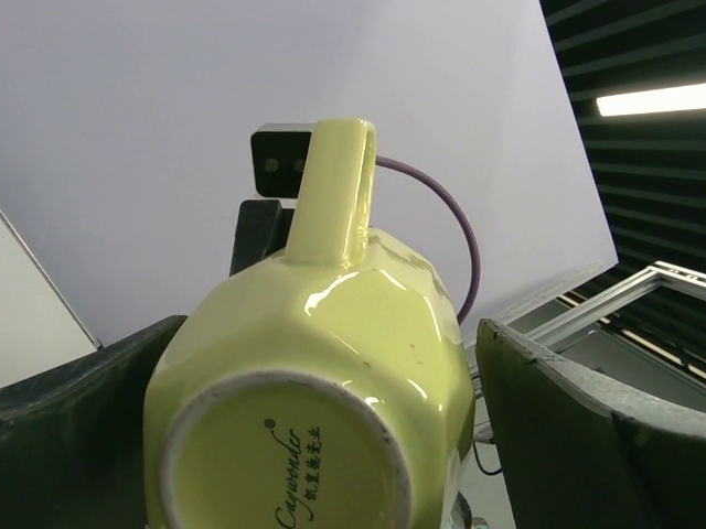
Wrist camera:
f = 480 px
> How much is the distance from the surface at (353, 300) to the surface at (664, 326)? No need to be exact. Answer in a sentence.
My estimate is 387 cm.
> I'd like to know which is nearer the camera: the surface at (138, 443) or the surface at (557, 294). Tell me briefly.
Should be the surface at (138, 443).
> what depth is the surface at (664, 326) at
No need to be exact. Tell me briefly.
328 cm.
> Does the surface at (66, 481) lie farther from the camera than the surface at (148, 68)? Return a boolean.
False
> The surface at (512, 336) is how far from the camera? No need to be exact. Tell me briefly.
About 12 cm.
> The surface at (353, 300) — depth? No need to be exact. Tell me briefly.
Somewhere near 9 cm.
